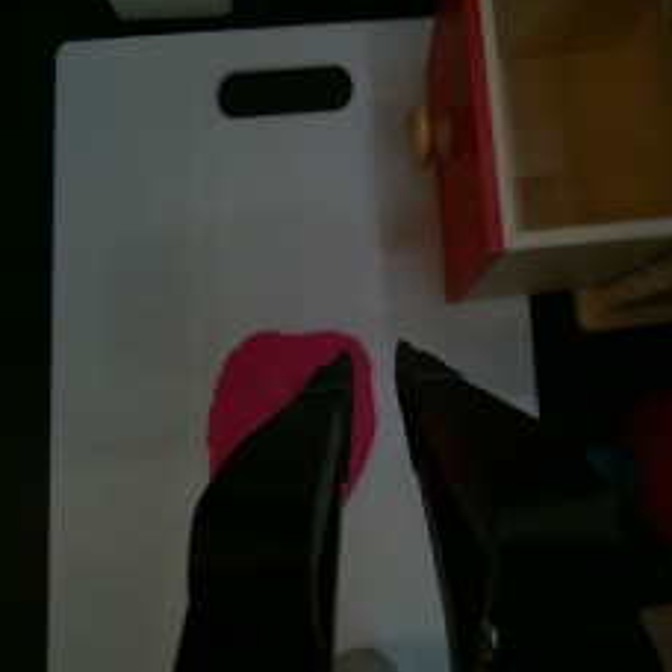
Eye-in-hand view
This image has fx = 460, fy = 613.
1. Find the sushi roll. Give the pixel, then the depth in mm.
can't see any sushi roll
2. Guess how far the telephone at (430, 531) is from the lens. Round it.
no telephone in view
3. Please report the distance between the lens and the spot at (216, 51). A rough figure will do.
290 millimeters
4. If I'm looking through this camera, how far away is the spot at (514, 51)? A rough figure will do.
273 millimeters
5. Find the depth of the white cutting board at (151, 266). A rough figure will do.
276 millimeters
